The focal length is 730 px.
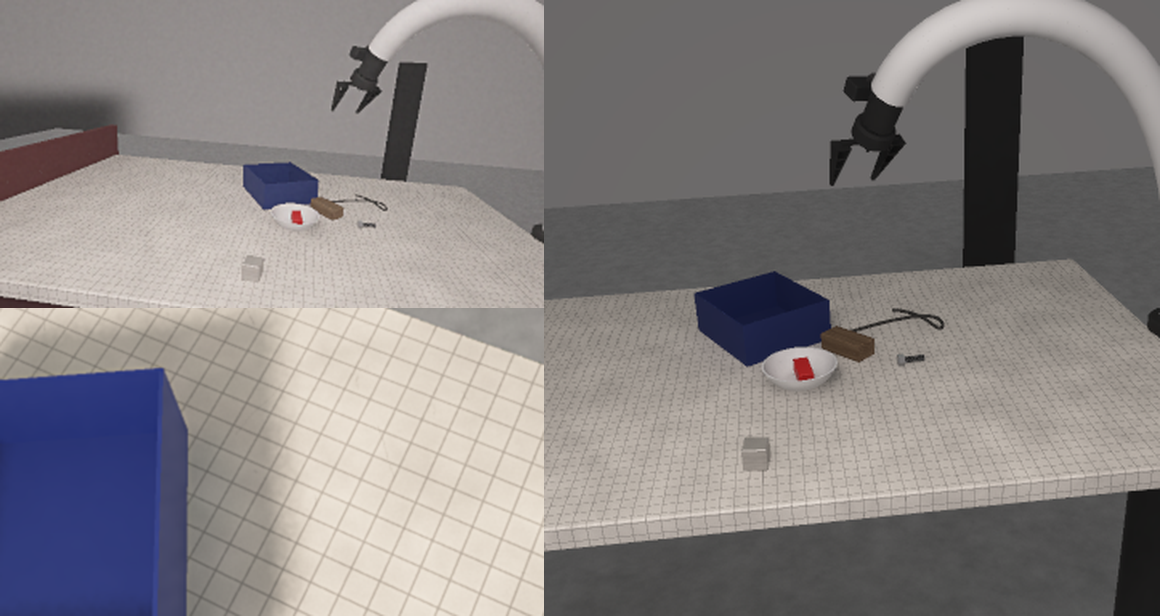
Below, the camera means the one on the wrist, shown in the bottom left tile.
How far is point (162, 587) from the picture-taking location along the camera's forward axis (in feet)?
1.044

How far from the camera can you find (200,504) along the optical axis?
0.395 metres

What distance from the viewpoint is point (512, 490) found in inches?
15.13

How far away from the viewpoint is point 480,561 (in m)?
0.370

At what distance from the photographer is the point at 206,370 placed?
429 millimetres

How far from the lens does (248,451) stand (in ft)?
1.330
